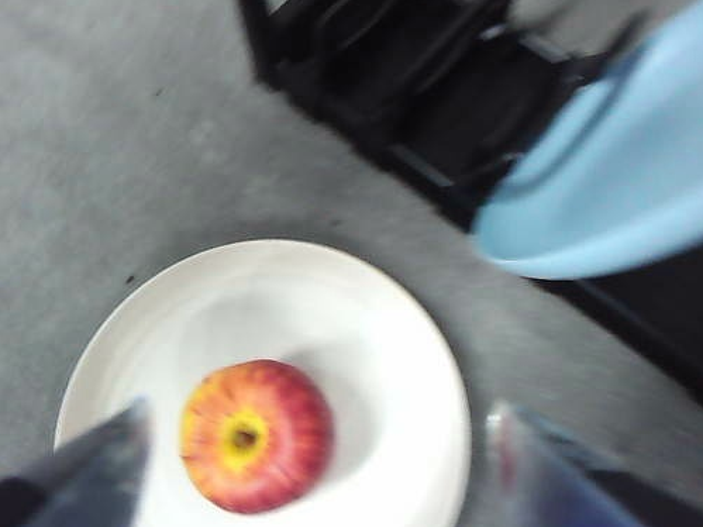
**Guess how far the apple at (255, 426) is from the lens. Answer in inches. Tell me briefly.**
The apple at (255, 426) sits about 10.5 inches away.

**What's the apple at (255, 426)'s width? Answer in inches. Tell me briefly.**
About 2.6 inches across.

